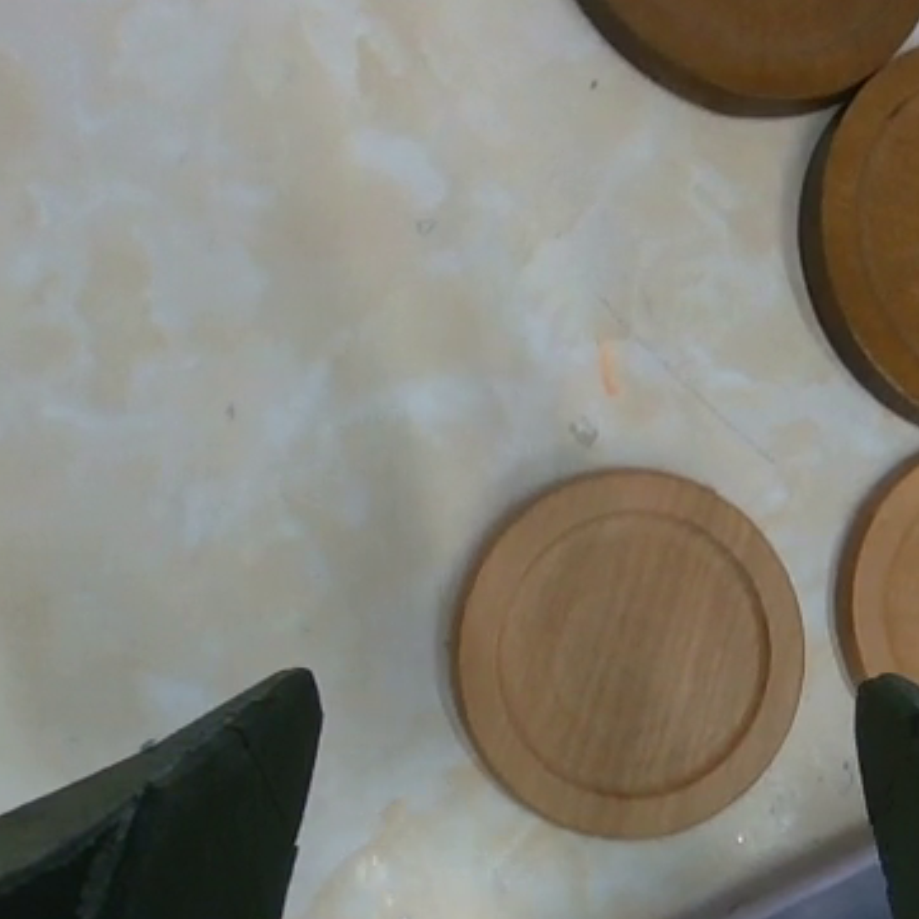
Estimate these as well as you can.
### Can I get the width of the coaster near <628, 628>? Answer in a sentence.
I'd put it at 8.8 cm.

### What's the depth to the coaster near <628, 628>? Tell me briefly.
Approximately 24.1 cm.

